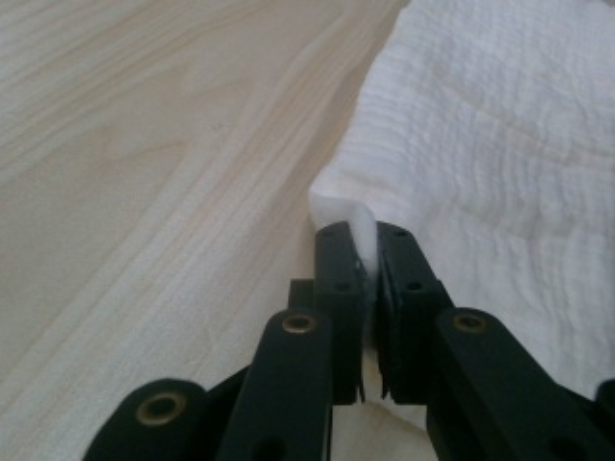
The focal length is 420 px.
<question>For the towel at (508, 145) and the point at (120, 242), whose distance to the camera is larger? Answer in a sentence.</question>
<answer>The towel at (508, 145) is further away.</answer>
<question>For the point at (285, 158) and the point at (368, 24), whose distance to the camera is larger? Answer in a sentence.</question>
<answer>The point at (368, 24) is further away.</answer>
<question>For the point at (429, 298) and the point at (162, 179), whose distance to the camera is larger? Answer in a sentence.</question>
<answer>The point at (162, 179) is further away.</answer>
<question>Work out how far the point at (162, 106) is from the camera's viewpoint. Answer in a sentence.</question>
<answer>The point at (162, 106) sits about 14.7 centimeters away.</answer>
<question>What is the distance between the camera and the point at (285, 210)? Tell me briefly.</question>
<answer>Somewhere near 13.9 centimeters.</answer>
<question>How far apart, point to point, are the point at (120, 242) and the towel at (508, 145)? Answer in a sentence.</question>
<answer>They're about 14.8 centimeters apart.</answer>
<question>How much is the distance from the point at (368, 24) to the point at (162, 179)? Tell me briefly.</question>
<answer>Estimated: 13.2 centimeters.</answer>
